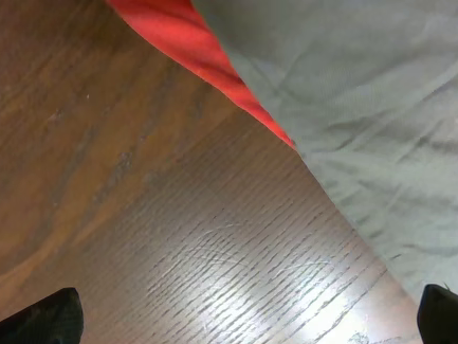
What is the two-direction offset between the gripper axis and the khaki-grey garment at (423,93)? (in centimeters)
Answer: The in-plane displacement from the gripper axis to the khaki-grey garment at (423,93) amounts to 9.9 centimeters to the right and 4.0 centimeters up.
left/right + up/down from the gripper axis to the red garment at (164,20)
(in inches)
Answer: Aligning the claw with the red garment at (164,20) in the gripper's frame takes 1.8 inches to the left and 3.0 inches up.
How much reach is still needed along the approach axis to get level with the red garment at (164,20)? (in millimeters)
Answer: 131 millimeters from the fingertips.
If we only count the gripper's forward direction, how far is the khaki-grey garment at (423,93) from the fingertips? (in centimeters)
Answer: Close to 12.7 centimeters.
